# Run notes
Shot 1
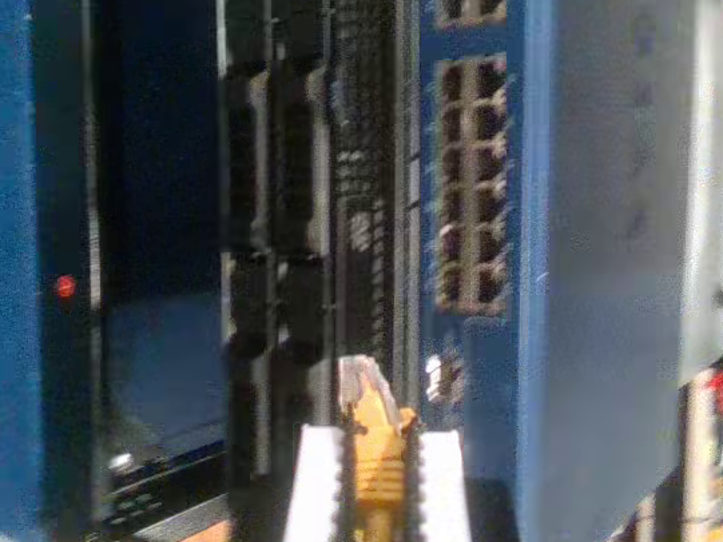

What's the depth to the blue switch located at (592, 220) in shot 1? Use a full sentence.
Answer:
The distance from the camera to the blue switch located at (592, 220) in shot 1 is 32.8 cm.
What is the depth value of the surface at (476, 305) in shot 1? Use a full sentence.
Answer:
The image puts the surface at (476, 305) in shot 1 at a depth of 29.0 cm.
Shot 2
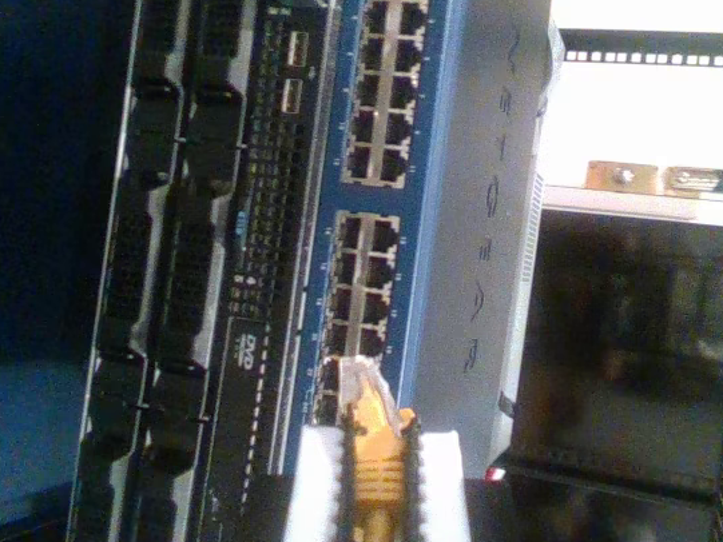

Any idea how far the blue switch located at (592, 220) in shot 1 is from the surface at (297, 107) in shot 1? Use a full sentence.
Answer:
The real-world distance between the blue switch located at (592, 220) in shot 1 and the surface at (297, 107) in shot 1 is approximately 12.7 cm.
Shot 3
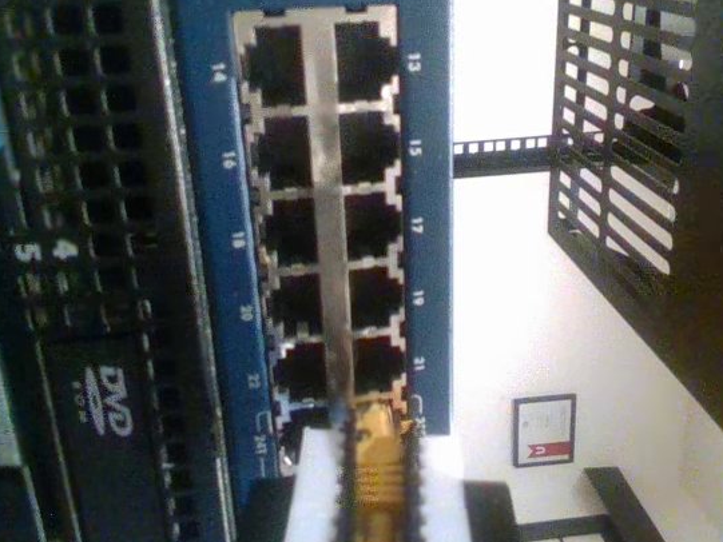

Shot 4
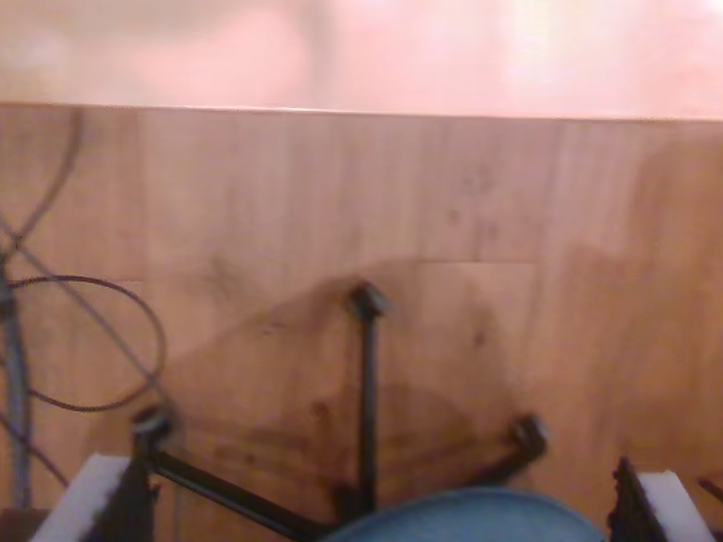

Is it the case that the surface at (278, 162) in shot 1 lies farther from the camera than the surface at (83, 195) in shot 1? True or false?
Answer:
False.
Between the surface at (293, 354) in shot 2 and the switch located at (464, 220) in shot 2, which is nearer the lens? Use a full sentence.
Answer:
Of the switch located at (464, 220) in shot 2 and the surface at (293, 354) in shot 2, the lower depth value goes to the surface at (293, 354) in shot 2.
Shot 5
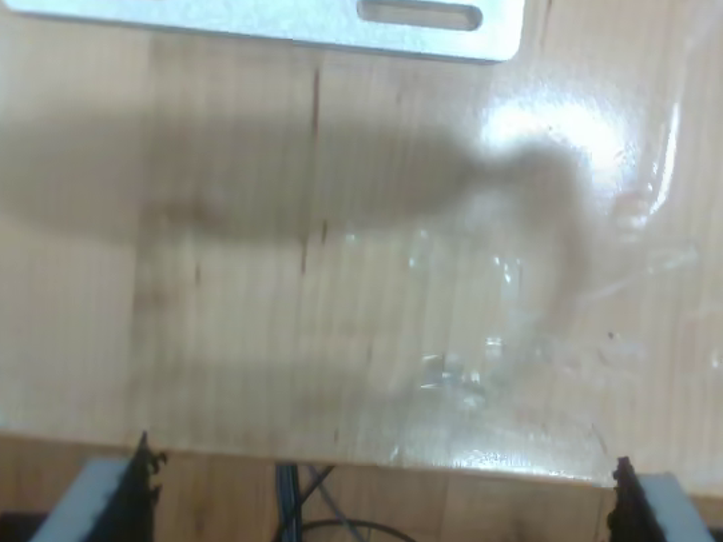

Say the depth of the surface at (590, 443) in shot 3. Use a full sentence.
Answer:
The camera is separated from the surface at (590, 443) in shot 3 by 531.0 cm.
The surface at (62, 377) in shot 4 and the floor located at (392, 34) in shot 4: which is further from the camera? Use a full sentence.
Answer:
Comparing the floor located at (392, 34) in shot 4 and the surface at (62, 377) in shot 4, the more distant object is the surface at (62, 377) in shot 4.
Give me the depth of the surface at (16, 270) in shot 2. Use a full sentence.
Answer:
The camera sees the surface at (16, 270) in shot 2 at a depth of 44.8 cm.
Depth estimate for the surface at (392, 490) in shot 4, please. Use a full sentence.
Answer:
The scene depth at the surface at (392, 490) in shot 4 is 82.0 cm.
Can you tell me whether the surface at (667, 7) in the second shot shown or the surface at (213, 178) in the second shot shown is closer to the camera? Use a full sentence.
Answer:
Measured from the camera, the closer of the surface at (667, 7) in the second shot shown and the surface at (213, 178) in the second shot shown is the surface at (213, 178) in the second shot shown.
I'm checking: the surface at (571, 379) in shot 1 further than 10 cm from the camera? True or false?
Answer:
True.
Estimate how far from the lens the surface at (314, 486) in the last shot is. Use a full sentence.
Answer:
The surface at (314, 486) in the last shot has a depth from the camera of 79.8 cm.
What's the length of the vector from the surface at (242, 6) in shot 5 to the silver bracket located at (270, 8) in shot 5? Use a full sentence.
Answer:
Going straight from the surface at (242, 6) in shot 5 to the silver bracket located at (270, 8) in shot 5 covers 0.7 cm.
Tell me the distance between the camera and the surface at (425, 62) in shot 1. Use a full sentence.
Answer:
The image puts the surface at (425, 62) in shot 1 at a depth of 29.2 cm.
